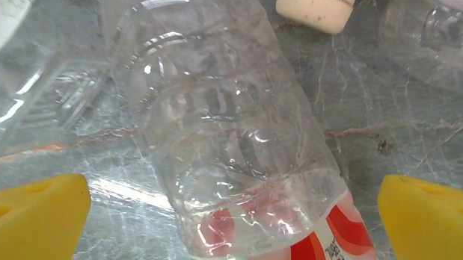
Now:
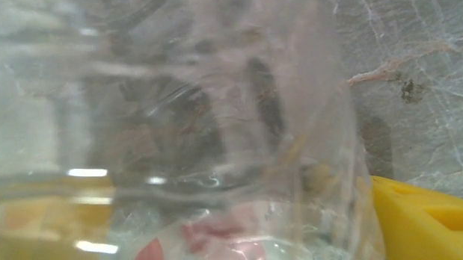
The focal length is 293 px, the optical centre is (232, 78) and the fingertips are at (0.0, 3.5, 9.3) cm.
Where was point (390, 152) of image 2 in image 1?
[365, 183]
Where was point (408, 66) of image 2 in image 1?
[384, 131]
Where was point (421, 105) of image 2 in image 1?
[389, 158]
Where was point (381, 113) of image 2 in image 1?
[362, 156]
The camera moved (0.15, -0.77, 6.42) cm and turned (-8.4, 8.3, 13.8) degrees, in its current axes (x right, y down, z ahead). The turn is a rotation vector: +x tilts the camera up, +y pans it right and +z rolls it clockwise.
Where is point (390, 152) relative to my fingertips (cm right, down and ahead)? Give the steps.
In image 1: (365, 183)
Lens distortion: small
Corrected for the turn = (365, 183) rotated by (8.4, -8.3, -13.8) degrees = (328, 106)
Disparity in x = 328 - 390 = -62 px
Pixels from centre = 328 - 232 = 96 px
Depth = (focal length * move right - pixels from centre * move ahead) / disparity = (293 * 0.15 - 96 * 6.42) / (-62) = (43.95 - 616.32) / (-62) = -572.37 / (-62) = 9.2 cm
Right of the camera = (x - centre x) * depth / focal length = (390 - 232) * 9.2 / 293 = 5.0 cm
Down from the camera = (y - centre y) * depth / focal length = (152 - 78) * 9.2 / 293 = 2.3 cm
Offset = (right, down, depth) - fingertips = (5.0, 2.3, 9.2) - (0.0, 3.5, 9.3) = (5.0, -1.2, -0.1) cm
Between the fingers? maybe
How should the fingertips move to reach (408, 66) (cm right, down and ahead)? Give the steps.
In image 1: (384, 131)
Lens distortion: small
Corrected for the turn = (384, 131) rotated by (8.4, -8.3, -13.8) degrees = (336, 56)
Disparity in x = 336 - 408 = -72 px
Pixels from centre = 336 - 232 = 104 px
Depth = (focal length * move right - pixels from centre * move ahead) / disparity = (293 * 0.15 - 104 * 6.42) / (-72) = (43.95 - 667.68) / (-72) = -623.73 / (-72) = 8.7 cm
Right of the camera = (x - centre x) * depth / focal length = (408 - 232) * 8.7 / 293 = 5.2 cm
Down from the camera = (y - centre y) * depth / focal length = (66 - 78) * 8.7 / 293 = -0.4 cm
Offset = (right, down, depth) - fingertips = (5.2, -0.4, 8.7) - (0.0, 3.5, 9.3) = (5.2, -3.9, -0.6) cm
Between the fingers? no
